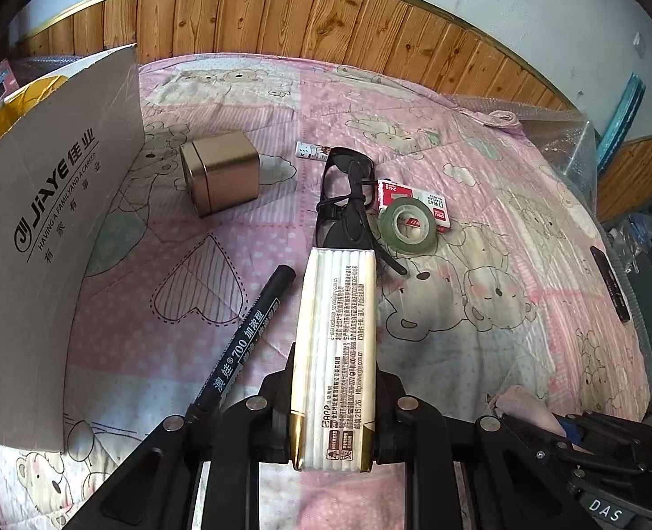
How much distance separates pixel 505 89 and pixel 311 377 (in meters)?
0.80

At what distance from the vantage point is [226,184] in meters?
0.18

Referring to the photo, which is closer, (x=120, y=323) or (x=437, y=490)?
(x=437, y=490)

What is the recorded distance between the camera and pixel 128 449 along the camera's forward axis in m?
0.10

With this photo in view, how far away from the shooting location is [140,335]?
0.446ft

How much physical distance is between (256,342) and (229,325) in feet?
0.07

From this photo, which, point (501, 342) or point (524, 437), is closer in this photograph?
point (524, 437)

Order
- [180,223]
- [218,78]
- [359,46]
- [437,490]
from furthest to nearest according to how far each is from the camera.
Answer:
[359,46]
[218,78]
[180,223]
[437,490]

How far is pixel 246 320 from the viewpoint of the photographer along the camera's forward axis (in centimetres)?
15.0

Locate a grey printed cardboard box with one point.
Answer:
(49, 226)

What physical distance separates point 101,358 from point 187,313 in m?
0.07

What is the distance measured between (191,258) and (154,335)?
6.0 centimetres

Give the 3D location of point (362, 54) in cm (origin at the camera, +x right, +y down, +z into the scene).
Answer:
(7.4, -44.9, 45.3)

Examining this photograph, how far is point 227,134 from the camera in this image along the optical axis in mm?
191

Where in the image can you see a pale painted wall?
[532,8]

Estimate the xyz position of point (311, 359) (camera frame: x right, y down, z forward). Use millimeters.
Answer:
(-4, 28, 79)

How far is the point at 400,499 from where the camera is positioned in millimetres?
111

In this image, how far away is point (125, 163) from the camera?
0.20 m

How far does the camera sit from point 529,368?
0.594 ft
